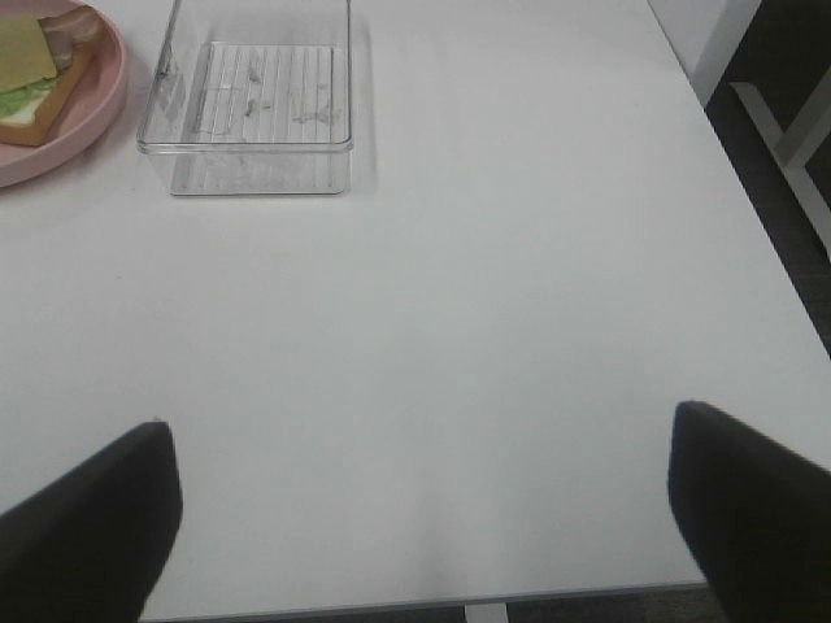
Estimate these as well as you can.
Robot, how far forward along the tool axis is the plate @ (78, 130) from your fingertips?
Around 34.2 cm to go.
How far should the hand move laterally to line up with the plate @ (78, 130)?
My estimate is 21.4 cm left.
